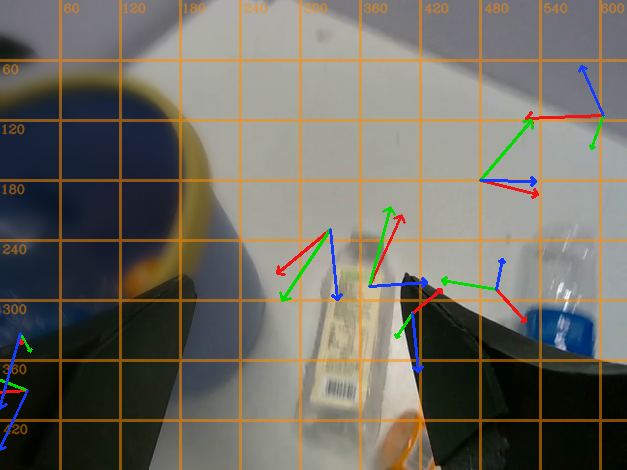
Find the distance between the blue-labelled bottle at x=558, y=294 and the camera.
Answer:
448 mm
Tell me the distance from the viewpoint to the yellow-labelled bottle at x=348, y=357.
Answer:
378 mm
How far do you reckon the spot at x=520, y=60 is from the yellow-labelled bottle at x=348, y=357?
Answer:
457 mm
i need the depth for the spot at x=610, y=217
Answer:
485 mm
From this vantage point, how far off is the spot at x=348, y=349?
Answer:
382 mm
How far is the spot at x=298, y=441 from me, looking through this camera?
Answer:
422 mm
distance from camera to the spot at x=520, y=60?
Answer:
514 mm
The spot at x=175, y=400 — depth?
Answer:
456 mm
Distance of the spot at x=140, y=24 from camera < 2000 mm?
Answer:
yes
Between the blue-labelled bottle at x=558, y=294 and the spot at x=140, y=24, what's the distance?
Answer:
829 mm
